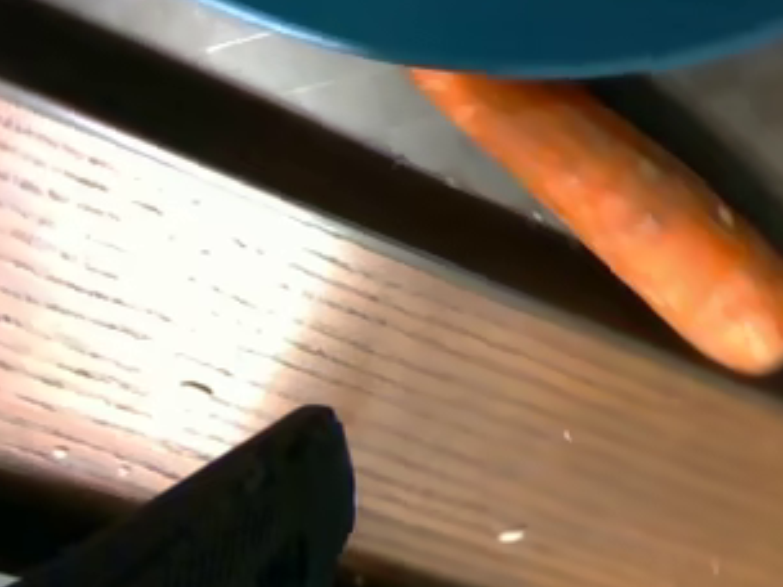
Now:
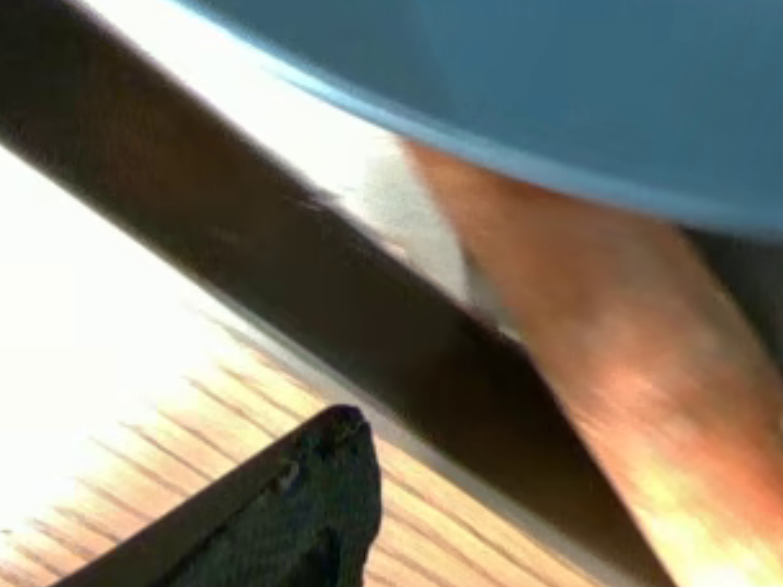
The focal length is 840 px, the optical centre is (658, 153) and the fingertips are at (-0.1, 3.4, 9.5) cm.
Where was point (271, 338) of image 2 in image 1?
[388, 238]
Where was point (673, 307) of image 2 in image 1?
[622, 151]
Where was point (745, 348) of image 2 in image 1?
[679, 172]
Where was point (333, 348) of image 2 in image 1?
[427, 239]
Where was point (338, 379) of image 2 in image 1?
[438, 261]
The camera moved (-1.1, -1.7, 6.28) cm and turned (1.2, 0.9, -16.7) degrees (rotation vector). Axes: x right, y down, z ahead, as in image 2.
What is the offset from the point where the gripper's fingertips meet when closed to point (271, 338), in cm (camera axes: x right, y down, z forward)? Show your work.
In image 1: (388, 238)
Lens distortion: small
Corrected for the turn = (388, 238) rotated by (-1.2, -0.9, 16.7) degrees = (357, 172)
Shift in y = 172 - 338 = -166 px
Pixels from centre = 172 - 153 = 19 px
Depth = (focal length × move down - pixels from centre × move ahead) / shift = (840 × (-1.7) - 19 × 6.28) / (-166) = (-1428 - 119.32) / (-166) = -1547.32 / (-166) = 9.3 cm
Right of the camera = (x - centre x) × depth / focal length = (271 - 658) × 9.3 / 840 = -4.3 cm
Down from the camera = (y - centre y) × depth / focal length = (338 - 153) × 9.3 / 840 = 2.0 cm
From the fingertips = (right, down, depth) - fingertips = (-4.3, 2.0, 9.3) - (-0.1, 3.4, 9.5) = (-4.2, -1.4, -0.2) cm
Between the fingers? maybe
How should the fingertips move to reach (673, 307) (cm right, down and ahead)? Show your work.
In image 1: (622, 151)
Lens distortion: small
Corrected for the turn = (622, 151) rotated by (-1.2, -0.9, 16.7) degrees = (609, 156)
Shift in y = 156 - 307 = -151 px
Pixels from centre = 156 - 153 = 3 px
Depth = (focal length × move down - pixels from centre × move ahead) / shift = (840 × (-1.7) - 3 × 6.28) / (-151) = (-1428 - 18.84) / (-151) = -1446.84 / (-151) = 9.6 cm
Right of the camera = (x - centre x) × depth / focal length = (673 - 658) × 9.6 / 840 = 0.2 cm
Down from the camera = (y - centre y) × depth / focal length = (307 - 153) × 9.6 / 840 = 1.8 cm
From the fingertips = (right, down, depth) - fingertips = (0.2, 1.8, 9.6) - (-0.1, 3.4, 9.5) = (0.3, -1.6, 0.1) cm
Between the fingers? maybe
